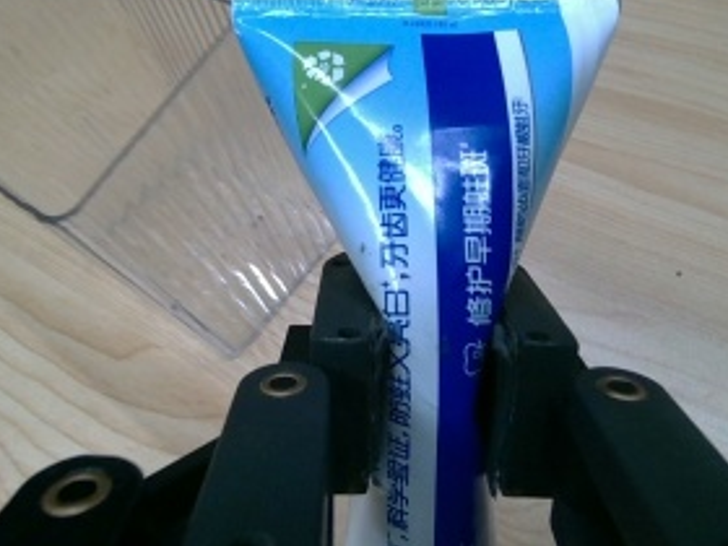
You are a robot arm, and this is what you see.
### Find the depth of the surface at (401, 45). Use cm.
Approx. 7.7 centimeters

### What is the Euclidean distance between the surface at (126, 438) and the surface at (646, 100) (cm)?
Approx. 25.7 centimeters

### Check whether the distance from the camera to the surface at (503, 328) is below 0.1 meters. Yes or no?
Yes

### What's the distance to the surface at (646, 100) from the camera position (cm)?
Approx. 24.6 centimeters

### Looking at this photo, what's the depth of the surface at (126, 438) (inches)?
Approx. 8.5 inches

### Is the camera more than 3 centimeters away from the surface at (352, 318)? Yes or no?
Yes

